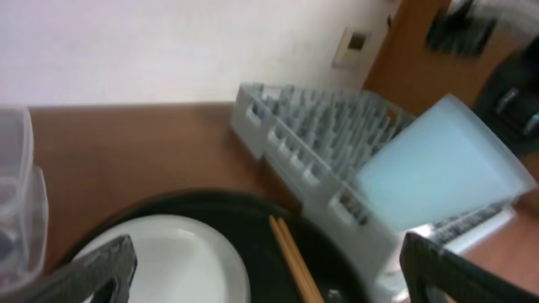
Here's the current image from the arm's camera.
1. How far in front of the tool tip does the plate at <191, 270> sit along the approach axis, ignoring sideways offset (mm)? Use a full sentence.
The axial distance from the jaws to the plate at <191, 270> is 161 millimeters.
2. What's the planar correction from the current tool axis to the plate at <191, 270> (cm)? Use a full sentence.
Move the gripper 9.4 centimeters to the left and 20.1 centimeters down.
